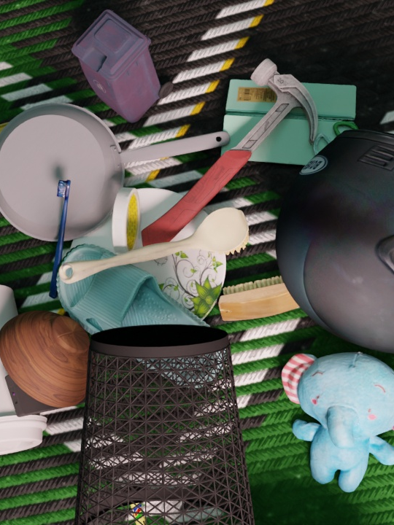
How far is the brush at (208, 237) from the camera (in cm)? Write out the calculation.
Edges: (61, 281), (248, 225)
Real size across the line of sight ~ 25.8 cm
Size in pixels = sqrt((248 - 61)**2 + (281 - 225)**2) = 195 px
Focal length ~ 670 px
Distance from the camera = focal length * real size / size in pixels = 670 * 25.8 / 195 = 88.6 cm
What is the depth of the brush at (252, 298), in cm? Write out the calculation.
Edges: (219, 309), (290, 294)
Real size across the line of sight ~ 10.0 cm
Size in pixels = sqrt((290 - 219)**2 + (309 - 294)**2) = 73 px
Distance from the camera = focal length * real size / size in pixels = 670 * 10.0 / 73 = 91.8 cm
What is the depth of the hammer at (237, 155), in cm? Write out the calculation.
Edges: (273, 61), (144, 246)
Real size across the line of sight ~ 31.5 cm
Size in pixels = sqrt((273 - 144)**2 + (246 - 61)**2) = 226 px
Distance from the camera = focal length * real size / size in pixels = 670 * 31.5 / 226 = 93.4 cm
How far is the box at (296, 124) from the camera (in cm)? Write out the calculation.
Edges: (223, 120), (356, 128)
Real size across the line of sight ~ 19.3 cm
Size in pixels = sqrt((356 - 223)**2 + (128 - 120)**2) = 133 px
Distance from the camera = focal length * real size / size in pixels = 670 * 19.3 / 133 = 97.2 cm
